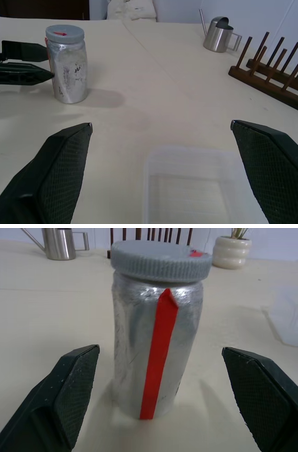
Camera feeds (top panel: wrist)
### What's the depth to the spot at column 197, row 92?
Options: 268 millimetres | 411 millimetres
411 millimetres

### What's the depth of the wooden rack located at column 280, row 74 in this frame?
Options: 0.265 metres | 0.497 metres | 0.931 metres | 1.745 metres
0.497 metres

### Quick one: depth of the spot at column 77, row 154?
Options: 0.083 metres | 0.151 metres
0.083 metres

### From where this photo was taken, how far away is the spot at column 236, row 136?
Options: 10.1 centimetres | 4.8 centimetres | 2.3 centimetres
10.1 centimetres

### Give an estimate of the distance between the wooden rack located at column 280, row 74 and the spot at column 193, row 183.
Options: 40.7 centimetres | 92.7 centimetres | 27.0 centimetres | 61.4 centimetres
40.7 centimetres

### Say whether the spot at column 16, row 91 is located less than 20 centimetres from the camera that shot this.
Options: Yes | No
No

